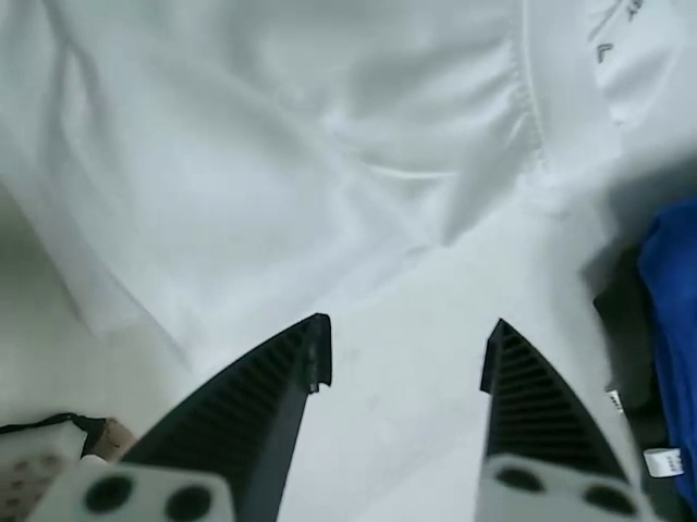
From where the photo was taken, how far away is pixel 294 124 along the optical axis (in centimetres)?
17.1

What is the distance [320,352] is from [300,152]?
0.254 ft

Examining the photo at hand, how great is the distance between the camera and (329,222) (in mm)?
182

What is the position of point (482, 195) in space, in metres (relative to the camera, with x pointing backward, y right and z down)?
(-0.185, 0.052, -0.022)

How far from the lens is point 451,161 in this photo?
180 mm

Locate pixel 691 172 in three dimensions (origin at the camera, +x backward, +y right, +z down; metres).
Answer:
(-0.190, 0.134, -0.032)

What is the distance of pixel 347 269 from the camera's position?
188mm

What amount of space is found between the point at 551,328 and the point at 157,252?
0.519 feet

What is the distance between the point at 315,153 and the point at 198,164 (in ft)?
0.133

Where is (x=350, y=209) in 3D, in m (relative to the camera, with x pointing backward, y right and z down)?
(-0.182, 0.003, -0.017)

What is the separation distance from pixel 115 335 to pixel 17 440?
0.054 metres

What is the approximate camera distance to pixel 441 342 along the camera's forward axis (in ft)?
0.659

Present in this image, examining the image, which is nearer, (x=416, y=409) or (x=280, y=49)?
(x=280, y=49)

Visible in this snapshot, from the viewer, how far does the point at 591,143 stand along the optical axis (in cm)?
18.3

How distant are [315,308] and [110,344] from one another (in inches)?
3.06

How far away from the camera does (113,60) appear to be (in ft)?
0.522

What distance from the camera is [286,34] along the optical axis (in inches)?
6.37

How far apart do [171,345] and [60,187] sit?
6.8 cm

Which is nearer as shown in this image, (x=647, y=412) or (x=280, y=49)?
(x=280, y=49)

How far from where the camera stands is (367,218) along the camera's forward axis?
7.21 inches
